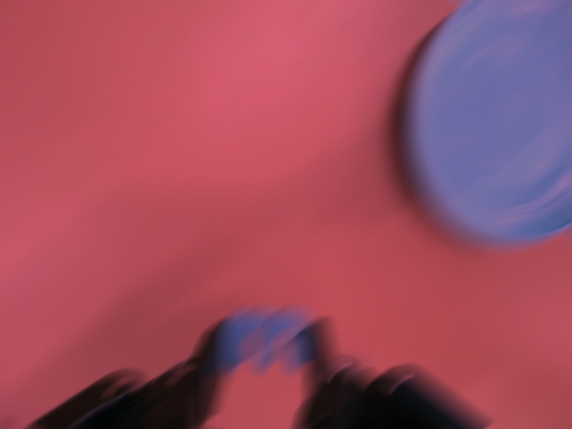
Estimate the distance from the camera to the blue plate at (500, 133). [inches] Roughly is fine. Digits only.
11

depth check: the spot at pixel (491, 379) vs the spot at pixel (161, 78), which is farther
spot at pixel (491, 379)

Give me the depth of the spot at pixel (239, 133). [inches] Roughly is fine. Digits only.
10

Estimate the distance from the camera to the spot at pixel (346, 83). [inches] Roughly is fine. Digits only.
10

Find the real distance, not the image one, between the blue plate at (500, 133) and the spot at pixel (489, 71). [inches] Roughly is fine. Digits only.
2

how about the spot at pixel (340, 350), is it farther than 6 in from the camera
yep

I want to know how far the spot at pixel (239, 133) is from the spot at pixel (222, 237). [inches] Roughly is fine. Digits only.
3

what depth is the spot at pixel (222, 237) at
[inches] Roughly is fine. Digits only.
10

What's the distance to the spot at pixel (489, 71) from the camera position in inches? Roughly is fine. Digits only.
10

